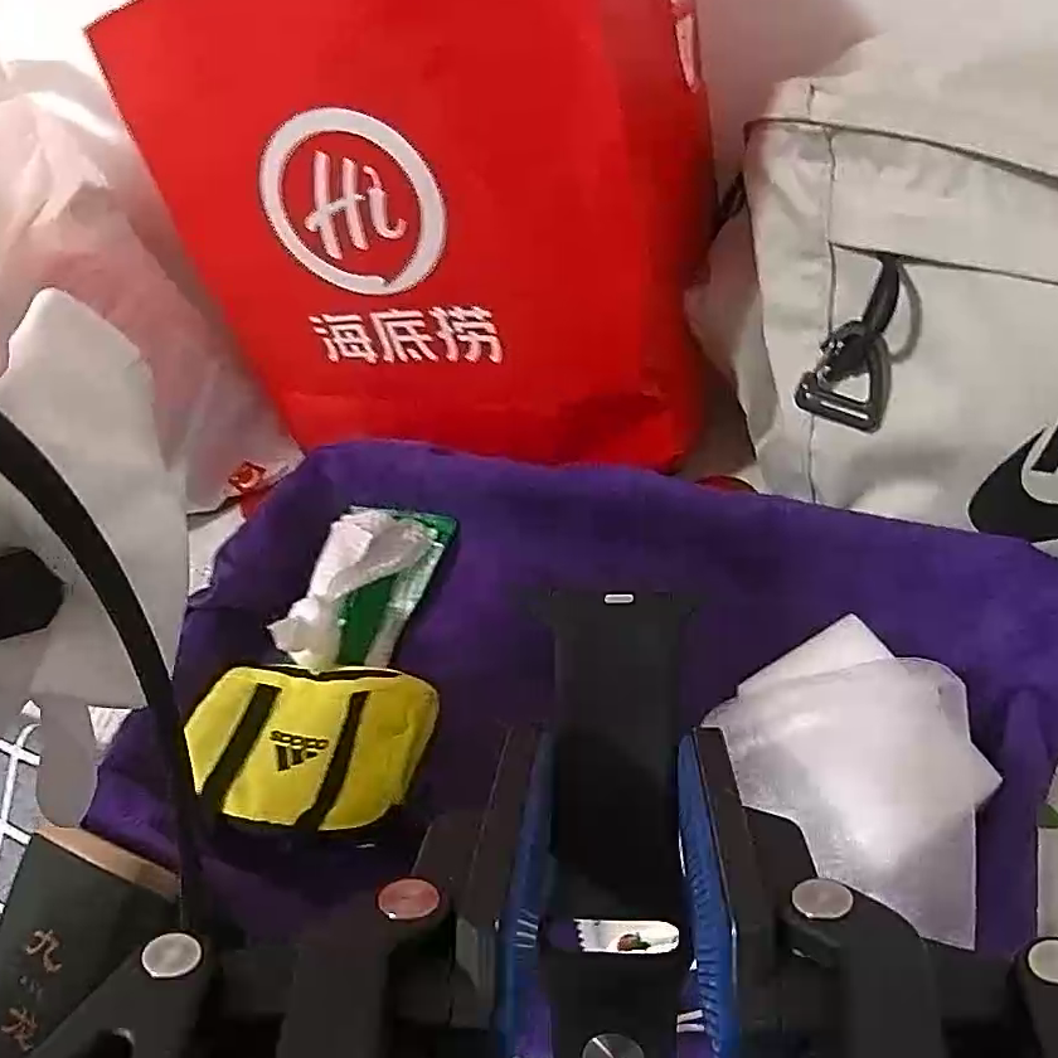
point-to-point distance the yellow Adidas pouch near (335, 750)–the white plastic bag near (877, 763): 7.4 in
